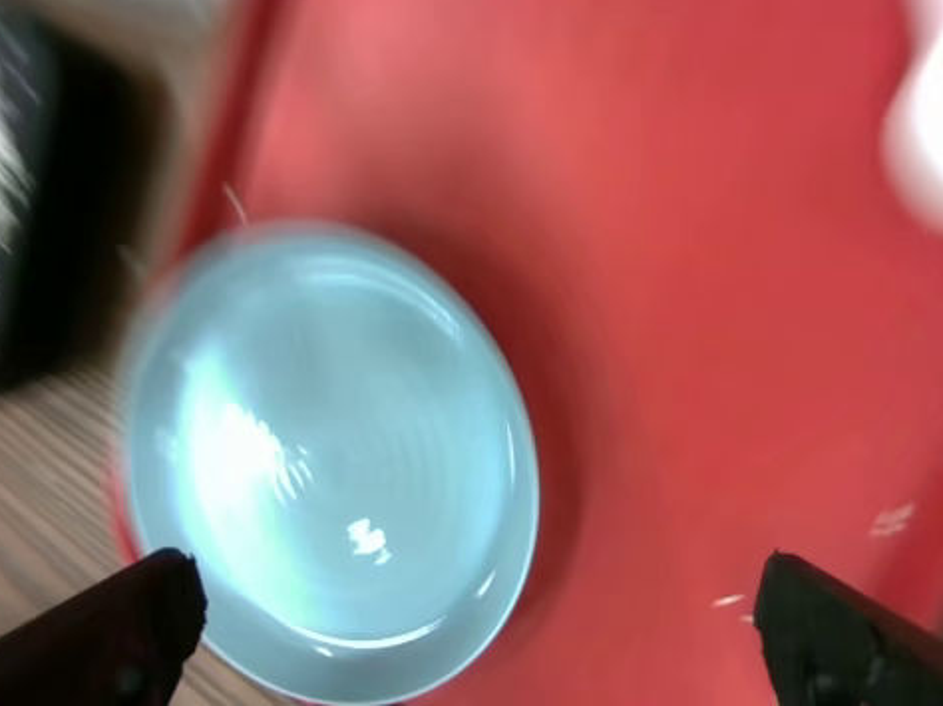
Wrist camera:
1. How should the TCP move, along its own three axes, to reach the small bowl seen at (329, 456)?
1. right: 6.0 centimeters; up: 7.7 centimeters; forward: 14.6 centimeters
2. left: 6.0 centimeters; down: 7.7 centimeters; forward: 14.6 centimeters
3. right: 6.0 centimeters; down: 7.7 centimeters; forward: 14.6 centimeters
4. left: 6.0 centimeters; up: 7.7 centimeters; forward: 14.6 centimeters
2
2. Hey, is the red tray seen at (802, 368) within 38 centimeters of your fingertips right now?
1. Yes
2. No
1
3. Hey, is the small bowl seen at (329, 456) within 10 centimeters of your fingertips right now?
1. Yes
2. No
2
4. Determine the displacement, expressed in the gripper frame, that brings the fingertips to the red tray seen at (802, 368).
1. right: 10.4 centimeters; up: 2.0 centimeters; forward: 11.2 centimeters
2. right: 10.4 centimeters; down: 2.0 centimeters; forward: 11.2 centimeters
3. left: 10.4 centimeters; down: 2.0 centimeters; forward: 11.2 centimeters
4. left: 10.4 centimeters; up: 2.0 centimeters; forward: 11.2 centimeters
2
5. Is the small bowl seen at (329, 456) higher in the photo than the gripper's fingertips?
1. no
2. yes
2
